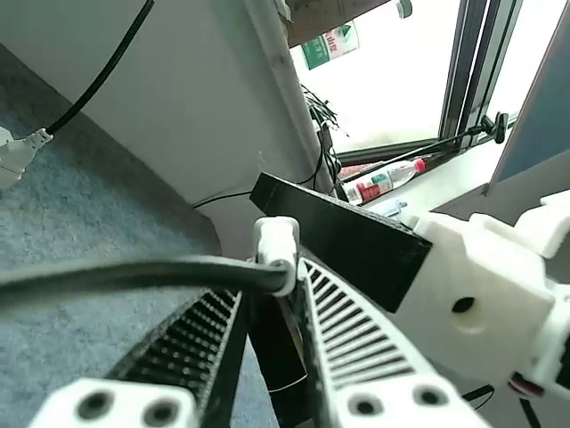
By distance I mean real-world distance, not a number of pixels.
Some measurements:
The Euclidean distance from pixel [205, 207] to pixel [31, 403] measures five hundred thirty-six millimetres.
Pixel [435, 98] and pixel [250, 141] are seven hundred seventy-eight millimetres apart.
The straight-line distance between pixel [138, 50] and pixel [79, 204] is one hundred eighty-four millimetres.
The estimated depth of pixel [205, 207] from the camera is seven hundred sixty-six millimetres.
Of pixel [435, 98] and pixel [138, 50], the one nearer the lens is pixel [138, 50].
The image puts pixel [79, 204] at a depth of four hundred twenty millimetres.
